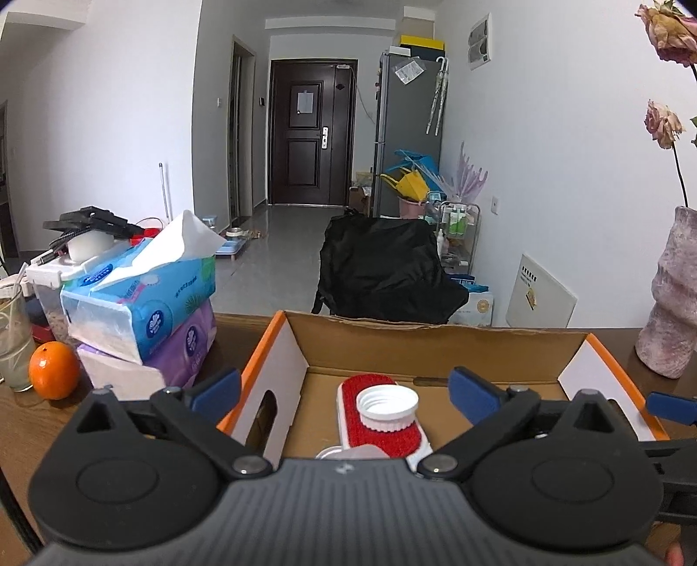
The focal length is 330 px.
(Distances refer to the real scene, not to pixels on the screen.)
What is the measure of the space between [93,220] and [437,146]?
2.839 meters

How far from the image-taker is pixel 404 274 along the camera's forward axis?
1.382m

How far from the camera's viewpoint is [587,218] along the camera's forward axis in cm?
84.2

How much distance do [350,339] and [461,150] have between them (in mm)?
2204

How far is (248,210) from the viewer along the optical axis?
370.9cm

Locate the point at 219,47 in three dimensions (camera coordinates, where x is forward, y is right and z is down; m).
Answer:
(2.159, -1.143, -2.185)

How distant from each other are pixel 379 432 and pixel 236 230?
3050 millimetres

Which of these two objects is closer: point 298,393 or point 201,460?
point 201,460

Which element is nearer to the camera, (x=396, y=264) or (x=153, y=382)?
(x=153, y=382)

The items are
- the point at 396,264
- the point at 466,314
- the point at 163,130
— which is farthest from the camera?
the point at 163,130

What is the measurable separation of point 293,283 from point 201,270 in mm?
2005

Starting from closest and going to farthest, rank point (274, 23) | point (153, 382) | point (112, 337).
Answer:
point (112, 337) < point (153, 382) < point (274, 23)

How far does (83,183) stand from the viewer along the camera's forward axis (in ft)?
7.064

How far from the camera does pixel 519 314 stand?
127.1 cm

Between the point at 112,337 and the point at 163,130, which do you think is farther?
the point at 163,130

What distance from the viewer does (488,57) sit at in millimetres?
1426

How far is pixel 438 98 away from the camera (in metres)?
2.391

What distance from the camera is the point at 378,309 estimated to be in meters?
1.317

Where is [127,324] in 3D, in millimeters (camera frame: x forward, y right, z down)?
(201, -162, 26)

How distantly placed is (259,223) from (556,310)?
323.9cm

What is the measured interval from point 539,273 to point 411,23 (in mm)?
3118

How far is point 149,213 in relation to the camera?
2.334 meters

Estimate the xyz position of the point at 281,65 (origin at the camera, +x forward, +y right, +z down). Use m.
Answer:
(3.668, -0.897, -3.116)
